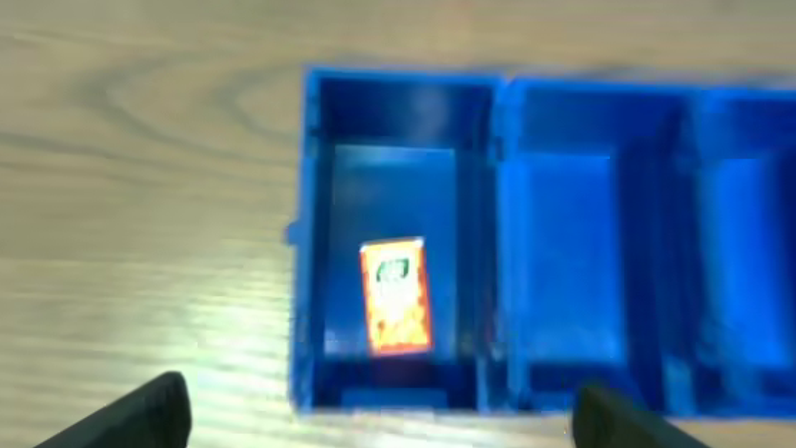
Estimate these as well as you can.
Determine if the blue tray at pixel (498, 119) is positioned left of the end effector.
No.
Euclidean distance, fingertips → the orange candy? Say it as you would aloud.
Seventeen centimetres.
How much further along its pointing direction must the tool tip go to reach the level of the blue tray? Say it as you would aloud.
Sixteen centimetres.
